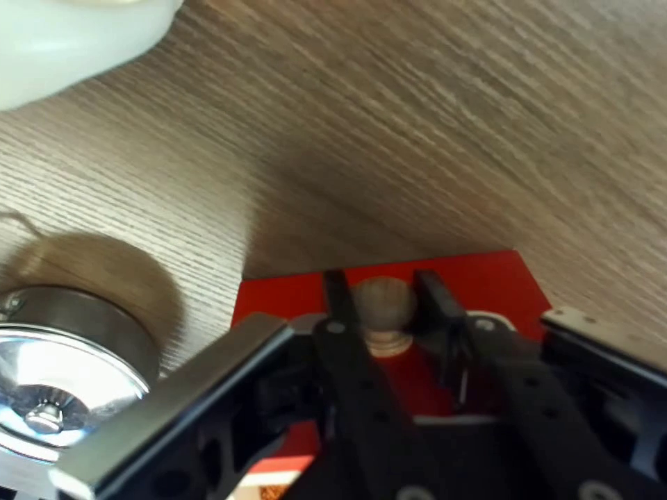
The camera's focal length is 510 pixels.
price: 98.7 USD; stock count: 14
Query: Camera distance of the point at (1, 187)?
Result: 18.9 cm
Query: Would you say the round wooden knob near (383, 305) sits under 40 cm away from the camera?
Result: yep
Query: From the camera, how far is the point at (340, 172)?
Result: 18.6 cm
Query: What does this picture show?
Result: A dark gripper is over a red object on a wood-grain surface, with a shiny metal item and a white item at the left side.
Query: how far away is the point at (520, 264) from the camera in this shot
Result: 20.1 cm
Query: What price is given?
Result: 98.7 USD
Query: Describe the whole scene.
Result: The view looks down at a brownish wood-grain surface, with a dark mechanical gripper reaching in from the bottom over a red object. A small round wooden-looking piece sits between the gripper's parts. A shiny metal item with a small knob is at the lower left, and part of a smooth white object is at the upper left.
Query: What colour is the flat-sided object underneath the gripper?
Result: It is red.
